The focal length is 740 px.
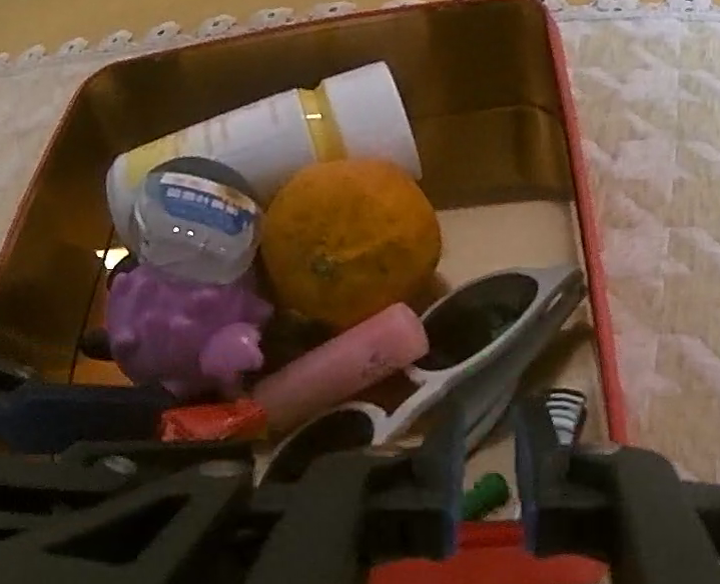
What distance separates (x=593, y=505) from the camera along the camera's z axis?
90mm

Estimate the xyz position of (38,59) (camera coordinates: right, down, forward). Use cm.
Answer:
(-20.8, -14.0, 42.5)

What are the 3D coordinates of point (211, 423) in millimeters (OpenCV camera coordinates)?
(-40, 35, 195)

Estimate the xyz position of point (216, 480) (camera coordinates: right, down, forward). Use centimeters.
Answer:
(-1.8, 2.3, 8.9)

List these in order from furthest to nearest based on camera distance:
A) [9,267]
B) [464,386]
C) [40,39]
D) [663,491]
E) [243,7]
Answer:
[40,39]
[243,7]
[9,267]
[464,386]
[663,491]

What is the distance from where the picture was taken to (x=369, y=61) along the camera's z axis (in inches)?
10.36

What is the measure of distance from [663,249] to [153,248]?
16.2 centimetres

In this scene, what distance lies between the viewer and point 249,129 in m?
0.24

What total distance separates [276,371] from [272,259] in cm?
3.3

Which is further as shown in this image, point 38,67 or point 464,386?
point 38,67

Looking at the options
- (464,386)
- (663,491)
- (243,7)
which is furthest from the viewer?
(243,7)

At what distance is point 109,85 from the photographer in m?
0.28

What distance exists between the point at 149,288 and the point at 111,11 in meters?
0.30

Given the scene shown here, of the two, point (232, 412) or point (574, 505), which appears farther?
point (232, 412)

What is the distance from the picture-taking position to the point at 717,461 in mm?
190

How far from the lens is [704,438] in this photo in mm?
195

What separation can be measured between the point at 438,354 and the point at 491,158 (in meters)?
0.10

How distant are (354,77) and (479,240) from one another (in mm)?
71

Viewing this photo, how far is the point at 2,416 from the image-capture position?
16.7 cm

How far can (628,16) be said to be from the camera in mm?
307

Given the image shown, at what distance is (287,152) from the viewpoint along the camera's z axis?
0.24 meters

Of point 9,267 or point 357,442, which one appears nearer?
point 357,442

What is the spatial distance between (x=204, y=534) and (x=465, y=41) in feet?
0.71
